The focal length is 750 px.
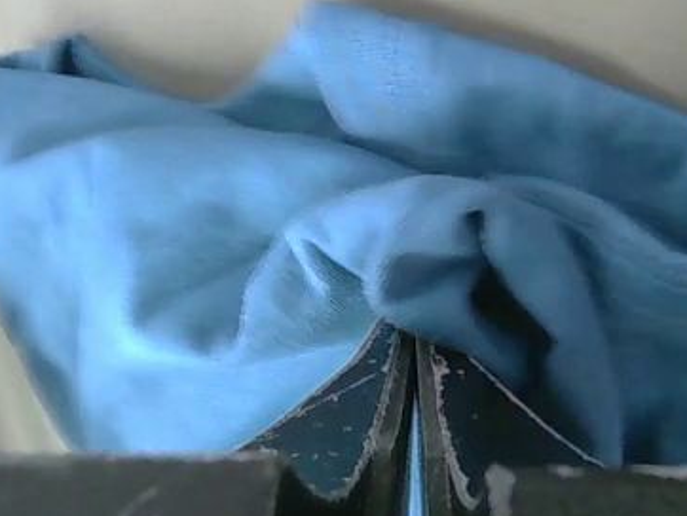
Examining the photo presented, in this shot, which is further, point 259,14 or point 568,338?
point 259,14

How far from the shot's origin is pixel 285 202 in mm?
153

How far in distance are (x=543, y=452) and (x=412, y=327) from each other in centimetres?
4.1

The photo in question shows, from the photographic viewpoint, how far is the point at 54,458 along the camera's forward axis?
37 mm

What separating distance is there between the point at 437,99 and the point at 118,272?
9.6 centimetres

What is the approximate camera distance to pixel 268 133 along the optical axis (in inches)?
6.21

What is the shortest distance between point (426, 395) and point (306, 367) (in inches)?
2.35

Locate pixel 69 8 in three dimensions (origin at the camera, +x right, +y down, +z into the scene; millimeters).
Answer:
(-86, -79, 241)

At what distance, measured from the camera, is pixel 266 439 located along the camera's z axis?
0.278ft

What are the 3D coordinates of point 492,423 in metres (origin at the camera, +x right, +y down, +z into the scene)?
(0.017, 0.019, 0.085)

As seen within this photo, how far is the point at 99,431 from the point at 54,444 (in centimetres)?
27.3

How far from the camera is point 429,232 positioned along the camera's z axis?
11.4 centimetres

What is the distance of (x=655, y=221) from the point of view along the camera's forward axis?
10.8 cm

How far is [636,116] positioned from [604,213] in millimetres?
15

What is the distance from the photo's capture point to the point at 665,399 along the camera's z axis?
113mm

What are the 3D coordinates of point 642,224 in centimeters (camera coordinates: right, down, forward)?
(4.6, -0.5, 10.9)

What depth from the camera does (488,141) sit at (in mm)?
124

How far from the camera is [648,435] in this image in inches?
4.62

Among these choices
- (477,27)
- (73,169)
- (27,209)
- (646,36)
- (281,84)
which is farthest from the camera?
(27,209)

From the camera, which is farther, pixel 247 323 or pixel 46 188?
pixel 46 188

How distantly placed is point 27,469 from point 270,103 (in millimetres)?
135

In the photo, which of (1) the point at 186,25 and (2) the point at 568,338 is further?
(1) the point at 186,25

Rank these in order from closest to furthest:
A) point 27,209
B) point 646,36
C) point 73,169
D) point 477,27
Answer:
point 646,36, point 477,27, point 73,169, point 27,209
